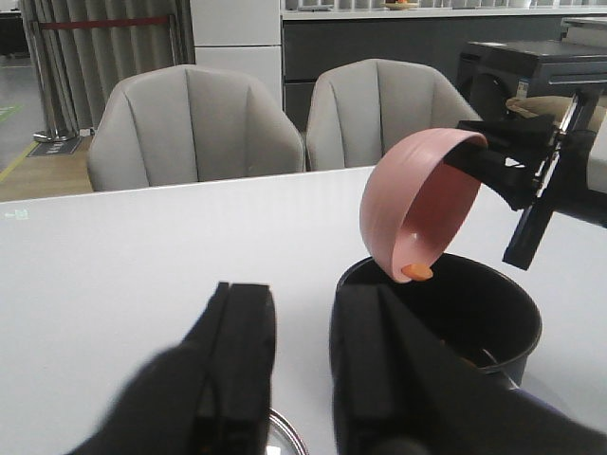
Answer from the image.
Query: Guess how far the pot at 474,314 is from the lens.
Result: 46.4 cm
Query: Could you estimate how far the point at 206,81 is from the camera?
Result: 113.7 cm
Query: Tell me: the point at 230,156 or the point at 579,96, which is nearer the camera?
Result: the point at 579,96
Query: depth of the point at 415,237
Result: 41.7 cm
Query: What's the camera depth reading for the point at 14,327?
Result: 51.4 cm
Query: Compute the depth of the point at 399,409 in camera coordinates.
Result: 7.5 cm
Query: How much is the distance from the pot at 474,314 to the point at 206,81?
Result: 88.8 cm
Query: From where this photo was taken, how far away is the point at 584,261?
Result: 62.7 cm
